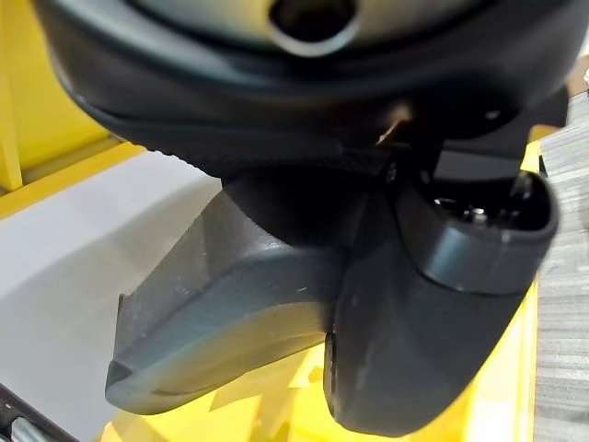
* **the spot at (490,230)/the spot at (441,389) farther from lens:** the spot at (441,389)
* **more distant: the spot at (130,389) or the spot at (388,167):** the spot at (130,389)
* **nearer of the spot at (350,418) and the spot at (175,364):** the spot at (350,418)
